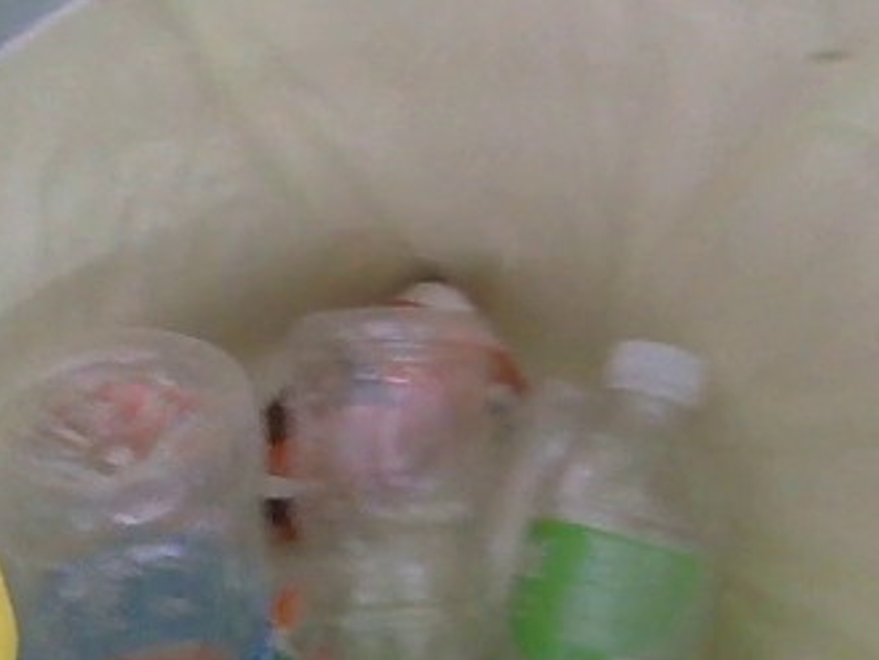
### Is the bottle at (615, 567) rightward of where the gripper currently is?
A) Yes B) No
A)

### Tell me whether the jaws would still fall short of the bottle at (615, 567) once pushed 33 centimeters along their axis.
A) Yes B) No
B)

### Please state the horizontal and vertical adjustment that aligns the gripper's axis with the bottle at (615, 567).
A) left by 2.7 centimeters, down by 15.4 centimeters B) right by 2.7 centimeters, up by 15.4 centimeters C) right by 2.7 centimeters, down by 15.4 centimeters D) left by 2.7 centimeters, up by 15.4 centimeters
C)

